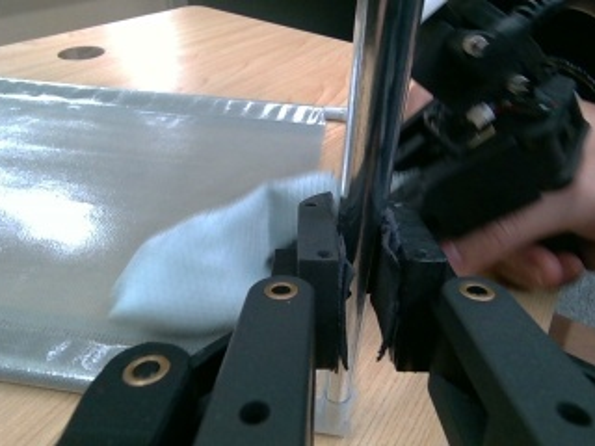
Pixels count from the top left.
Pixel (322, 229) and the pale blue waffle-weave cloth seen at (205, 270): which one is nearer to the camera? Pixel (322, 229).
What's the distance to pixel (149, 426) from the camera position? 4.9 cm.
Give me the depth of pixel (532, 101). 13.2 cm.
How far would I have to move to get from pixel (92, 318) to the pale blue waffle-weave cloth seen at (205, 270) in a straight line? 6.2 cm.
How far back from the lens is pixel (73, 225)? 24.0 cm.
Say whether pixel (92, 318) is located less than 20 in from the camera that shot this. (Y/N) Y.
